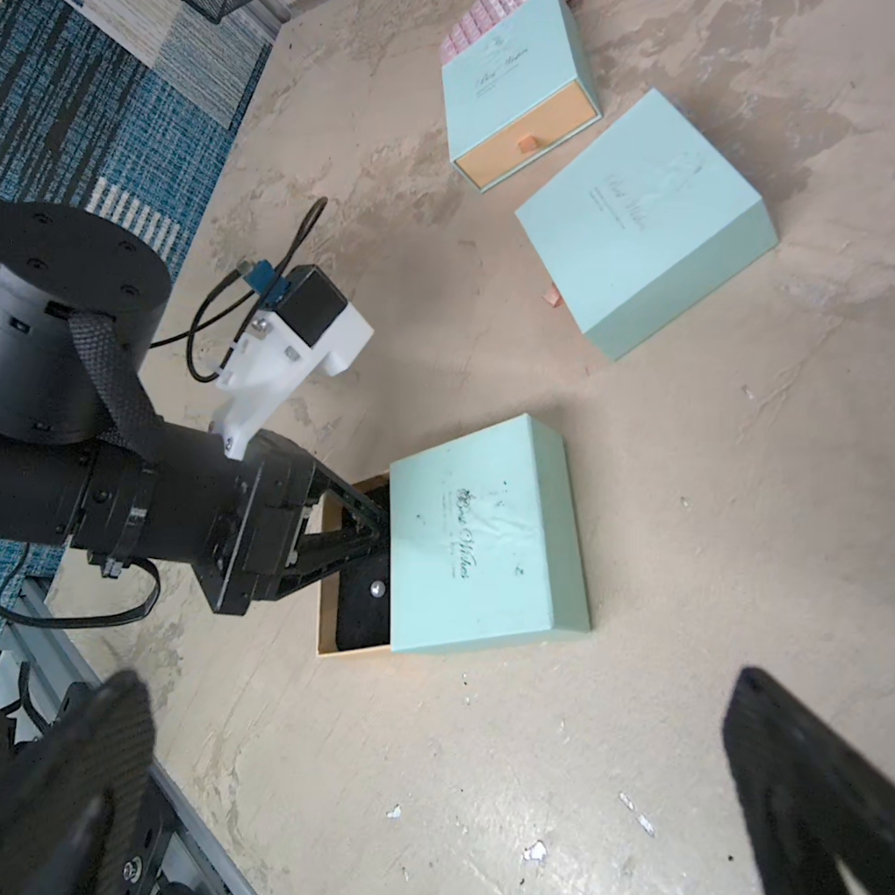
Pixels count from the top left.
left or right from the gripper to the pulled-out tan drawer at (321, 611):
Left
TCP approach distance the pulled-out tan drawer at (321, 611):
0.189 m
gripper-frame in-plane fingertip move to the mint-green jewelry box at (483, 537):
Right by 0.022 m / down by 0.104 m
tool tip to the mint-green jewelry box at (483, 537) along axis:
0.161 m
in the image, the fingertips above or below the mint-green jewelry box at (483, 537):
Below
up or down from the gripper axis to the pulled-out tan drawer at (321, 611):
Down
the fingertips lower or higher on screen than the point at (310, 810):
Higher
